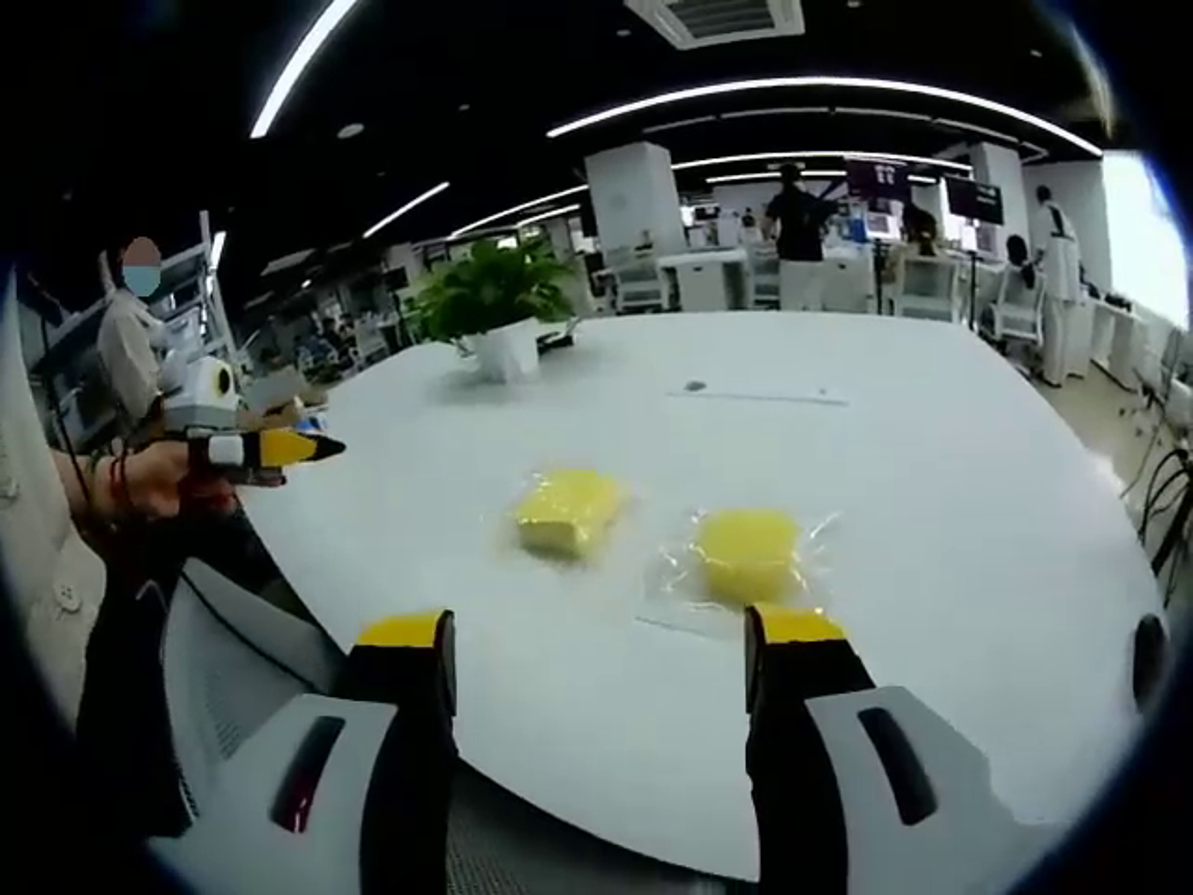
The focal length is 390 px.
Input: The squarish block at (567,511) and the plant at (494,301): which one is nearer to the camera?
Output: the squarish block
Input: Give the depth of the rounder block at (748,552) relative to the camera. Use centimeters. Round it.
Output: 27 cm
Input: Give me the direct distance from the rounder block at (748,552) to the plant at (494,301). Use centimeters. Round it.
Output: 70 cm
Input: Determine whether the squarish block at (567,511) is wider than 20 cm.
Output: no
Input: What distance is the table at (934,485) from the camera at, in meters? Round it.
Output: 0.31 m
